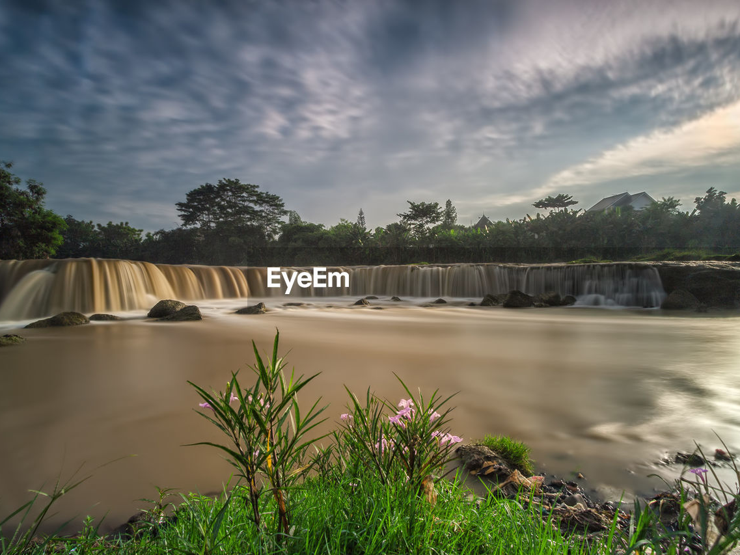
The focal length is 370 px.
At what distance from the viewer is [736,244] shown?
2882cm

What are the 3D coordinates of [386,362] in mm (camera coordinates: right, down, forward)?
(227, 1181, 5100)

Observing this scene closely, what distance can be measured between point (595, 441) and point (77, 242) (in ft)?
200

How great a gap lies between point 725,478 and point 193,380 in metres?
4.60

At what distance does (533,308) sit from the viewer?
14.3m

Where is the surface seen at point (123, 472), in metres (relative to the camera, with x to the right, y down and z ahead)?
(-1.55, 1.23, 2.31)

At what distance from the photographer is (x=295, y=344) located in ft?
21.6

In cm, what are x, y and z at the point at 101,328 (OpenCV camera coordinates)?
(-664, 126, 910)

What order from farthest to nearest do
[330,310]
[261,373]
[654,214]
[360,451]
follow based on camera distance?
[654,214] → [330,310] → [360,451] → [261,373]

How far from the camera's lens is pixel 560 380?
4189mm

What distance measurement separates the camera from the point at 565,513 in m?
1.67

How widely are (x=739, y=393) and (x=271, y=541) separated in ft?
16.3

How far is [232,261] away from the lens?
45.8 meters

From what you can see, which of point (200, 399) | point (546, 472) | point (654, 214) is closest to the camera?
point (546, 472)

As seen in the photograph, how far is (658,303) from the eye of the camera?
14522 millimetres

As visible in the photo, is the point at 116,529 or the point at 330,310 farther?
the point at 330,310

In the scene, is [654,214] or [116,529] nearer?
[116,529]

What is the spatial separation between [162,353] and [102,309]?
897 cm

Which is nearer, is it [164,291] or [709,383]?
[709,383]

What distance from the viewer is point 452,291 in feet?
66.4

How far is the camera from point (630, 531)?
91cm

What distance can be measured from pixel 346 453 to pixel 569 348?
18.3ft

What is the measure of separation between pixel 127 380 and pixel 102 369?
0.91m
